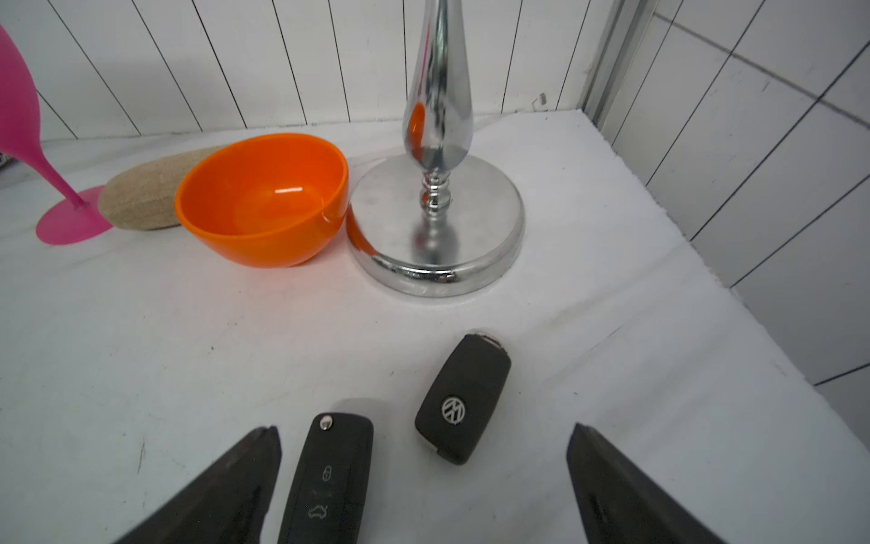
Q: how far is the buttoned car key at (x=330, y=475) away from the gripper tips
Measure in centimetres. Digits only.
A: 7.5
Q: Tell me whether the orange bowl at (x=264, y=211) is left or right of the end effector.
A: left
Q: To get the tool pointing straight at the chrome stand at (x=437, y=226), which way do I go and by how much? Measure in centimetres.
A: 0.9 right, 1.0 up
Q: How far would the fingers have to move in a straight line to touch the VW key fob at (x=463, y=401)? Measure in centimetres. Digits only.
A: 7.5
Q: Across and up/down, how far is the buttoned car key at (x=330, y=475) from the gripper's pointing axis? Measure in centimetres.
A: 4.4 left, 5.6 down
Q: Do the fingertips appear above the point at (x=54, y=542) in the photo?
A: yes
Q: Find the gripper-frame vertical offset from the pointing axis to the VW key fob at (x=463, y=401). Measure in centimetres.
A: 4.5 down
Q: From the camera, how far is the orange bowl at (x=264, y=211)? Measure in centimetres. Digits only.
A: 25.2
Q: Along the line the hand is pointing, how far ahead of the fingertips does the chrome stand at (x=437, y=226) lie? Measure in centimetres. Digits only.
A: 16.8
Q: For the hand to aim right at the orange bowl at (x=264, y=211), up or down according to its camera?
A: up
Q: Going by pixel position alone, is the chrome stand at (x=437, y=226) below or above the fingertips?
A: above
